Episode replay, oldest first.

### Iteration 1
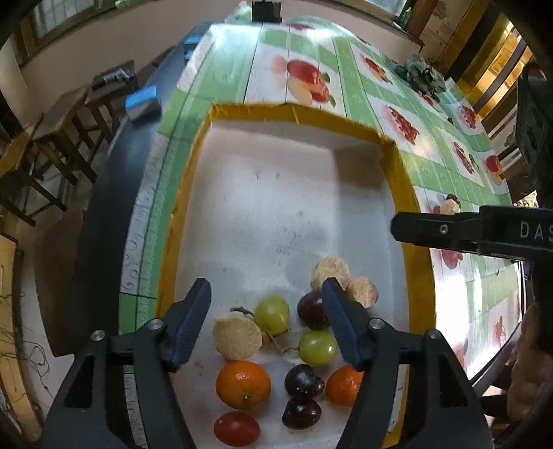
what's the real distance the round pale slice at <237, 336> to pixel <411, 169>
roughly 0.29 metres
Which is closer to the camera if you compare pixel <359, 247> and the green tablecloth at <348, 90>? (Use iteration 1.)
pixel <359, 247>

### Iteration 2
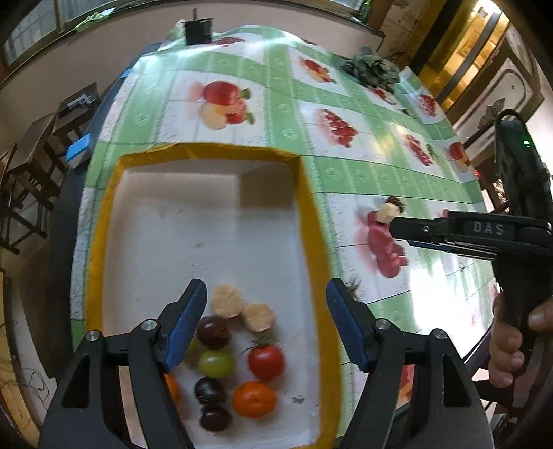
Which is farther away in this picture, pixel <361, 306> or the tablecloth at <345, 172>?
the tablecloth at <345, 172>
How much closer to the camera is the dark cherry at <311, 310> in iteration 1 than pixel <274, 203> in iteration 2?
0.09 metres
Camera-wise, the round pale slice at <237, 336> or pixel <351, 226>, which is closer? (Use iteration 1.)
the round pale slice at <237, 336>
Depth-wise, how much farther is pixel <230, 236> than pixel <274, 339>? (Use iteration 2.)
roughly 0.03 metres
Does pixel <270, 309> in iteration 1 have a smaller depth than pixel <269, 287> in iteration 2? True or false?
true
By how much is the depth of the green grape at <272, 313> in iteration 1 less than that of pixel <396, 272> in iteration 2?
0.10 metres
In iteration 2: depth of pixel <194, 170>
roughly 0.21 metres
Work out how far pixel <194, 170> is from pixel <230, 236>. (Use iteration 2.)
roughly 0.08 metres
